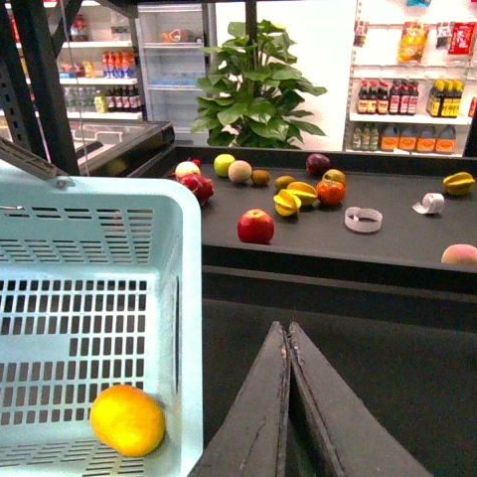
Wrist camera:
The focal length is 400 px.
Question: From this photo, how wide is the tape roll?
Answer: Approx. 0.103 meters

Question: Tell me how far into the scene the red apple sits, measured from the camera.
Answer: Approx. 1.031 meters

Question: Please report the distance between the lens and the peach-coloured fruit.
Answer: Approx. 0.884 meters

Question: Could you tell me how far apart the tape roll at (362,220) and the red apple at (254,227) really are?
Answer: Approx. 0.331 meters

